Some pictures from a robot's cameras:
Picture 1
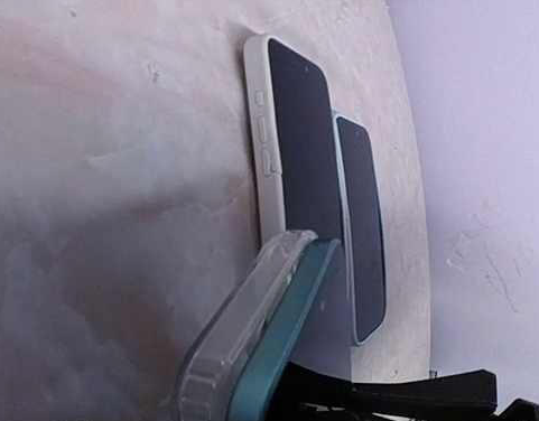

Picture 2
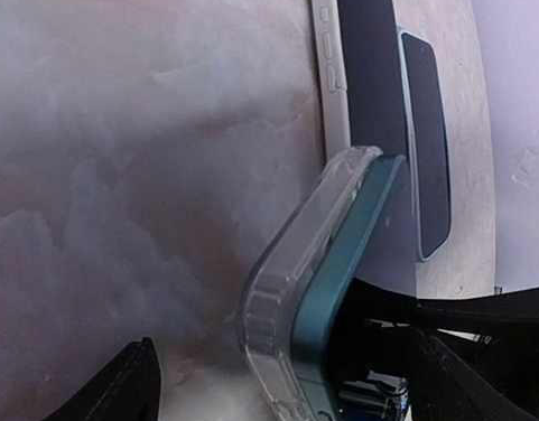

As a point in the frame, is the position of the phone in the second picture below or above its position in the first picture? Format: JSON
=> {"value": "above"}
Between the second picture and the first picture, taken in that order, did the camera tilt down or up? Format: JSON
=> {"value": "up"}
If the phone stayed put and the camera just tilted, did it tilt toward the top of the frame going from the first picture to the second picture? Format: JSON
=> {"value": "no"}
